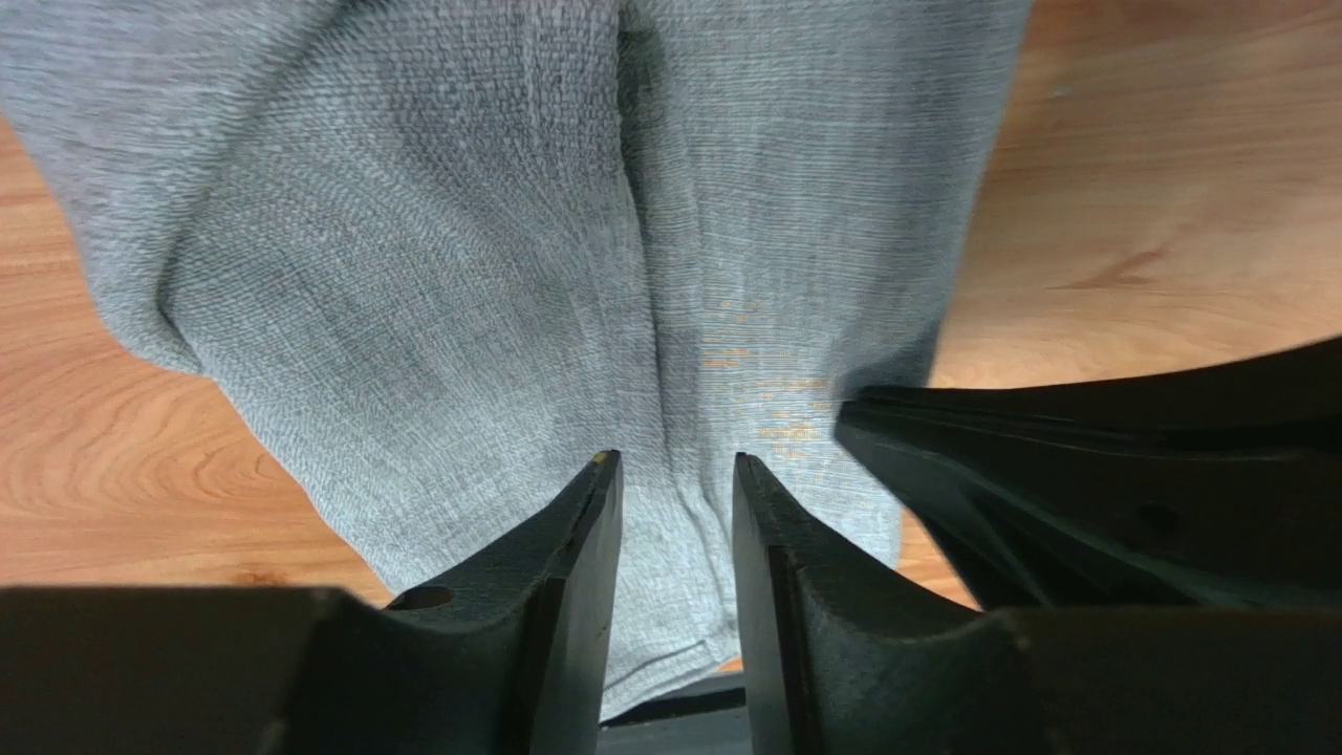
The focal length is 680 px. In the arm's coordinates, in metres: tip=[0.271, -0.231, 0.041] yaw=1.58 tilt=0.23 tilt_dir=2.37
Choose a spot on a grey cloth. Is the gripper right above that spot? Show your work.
Grey cloth: pixel (519, 234)
Where the gripper would land: (663, 399)
Offset right in the image ≈ -0.027 m
Offset up in the image ≈ 0.047 m
Image right, in the arm's axes = (cos(yaw), sin(yaw)) = (cos(1.58), sin(1.58)) = (-0.009, 1.000)
Image up, in the arm's axes = (-sin(yaw), cos(yaw)) = (-1.000, -0.009)
Move = offset right * image right + offset up * image up = -0.027 * (-0.009, 1.000) + 0.047 * (-1.000, -0.009) = (-0.047, -0.027) m
New position = tip + move = (0.271, -0.231) + (-0.047, -0.027) = (0.224, -0.258) m
Length of the move = sqrt((-0.047)^2 + (-0.027)^2) = 0.054 m
Lined up (within 0.02 m)? 0.054 >= 0.02, so no
